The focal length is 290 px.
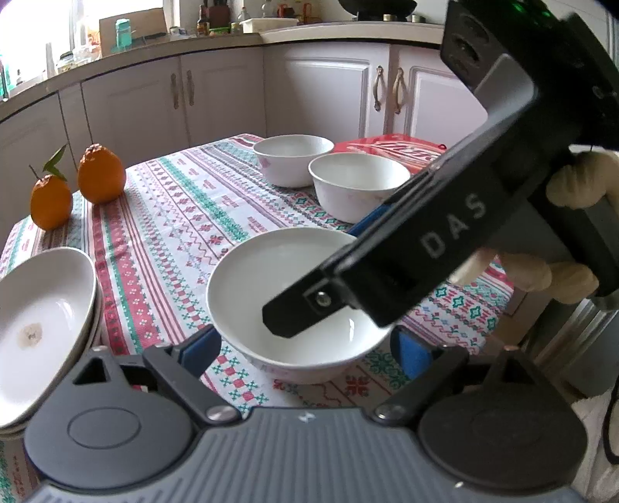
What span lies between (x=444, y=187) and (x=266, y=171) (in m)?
0.319

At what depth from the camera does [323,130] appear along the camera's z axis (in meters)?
0.981

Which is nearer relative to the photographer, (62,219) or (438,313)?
(438,313)

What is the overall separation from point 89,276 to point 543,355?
2.692 feet

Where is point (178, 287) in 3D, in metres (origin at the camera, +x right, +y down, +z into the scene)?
(-0.112, 0.024, 0.234)

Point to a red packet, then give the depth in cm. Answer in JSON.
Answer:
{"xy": [391, 151], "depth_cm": 53.5}

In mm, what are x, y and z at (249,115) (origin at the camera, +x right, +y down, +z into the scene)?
(-249, -632, 1134)

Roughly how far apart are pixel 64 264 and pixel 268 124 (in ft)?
3.902

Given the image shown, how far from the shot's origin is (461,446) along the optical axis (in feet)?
0.144

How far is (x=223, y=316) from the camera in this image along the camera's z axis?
14.8 cm

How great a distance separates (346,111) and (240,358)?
897 millimetres

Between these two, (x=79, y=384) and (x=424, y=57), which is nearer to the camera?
(x=79, y=384)

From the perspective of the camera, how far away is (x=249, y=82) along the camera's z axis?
3.407 ft

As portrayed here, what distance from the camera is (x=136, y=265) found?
254 millimetres

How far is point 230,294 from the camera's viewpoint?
0.543 feet

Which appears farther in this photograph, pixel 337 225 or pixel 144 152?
pixel 144 152

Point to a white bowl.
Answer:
(271, 294)

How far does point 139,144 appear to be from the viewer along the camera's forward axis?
2.889ft

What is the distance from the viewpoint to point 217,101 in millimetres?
1000
